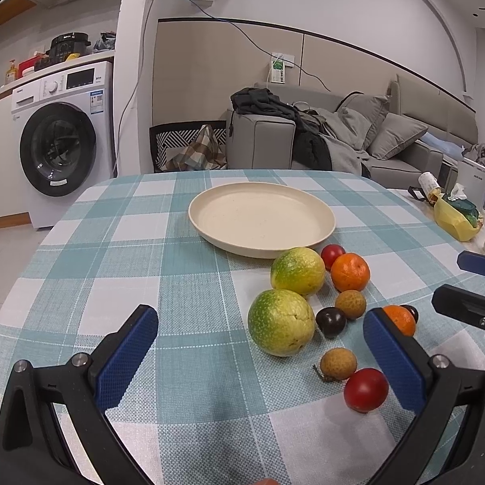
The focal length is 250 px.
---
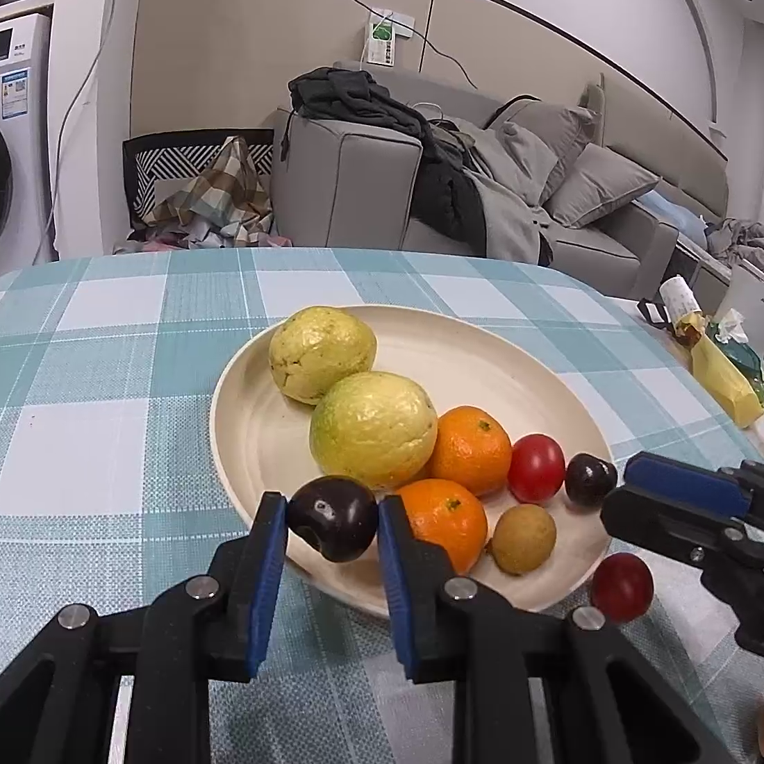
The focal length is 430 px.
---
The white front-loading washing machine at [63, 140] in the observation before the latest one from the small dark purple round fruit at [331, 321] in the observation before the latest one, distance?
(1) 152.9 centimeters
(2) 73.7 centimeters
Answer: (1) 152.9 centimeters
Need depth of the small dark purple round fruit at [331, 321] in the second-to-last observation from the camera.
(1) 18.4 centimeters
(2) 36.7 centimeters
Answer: (1) 18.4 centimeters
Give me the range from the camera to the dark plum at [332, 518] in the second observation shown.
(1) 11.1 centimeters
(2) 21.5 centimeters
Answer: (1) 11.1 centimeters
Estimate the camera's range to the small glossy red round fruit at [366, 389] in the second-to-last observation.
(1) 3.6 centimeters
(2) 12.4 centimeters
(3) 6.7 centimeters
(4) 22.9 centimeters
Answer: (2) 12.4 centimeters
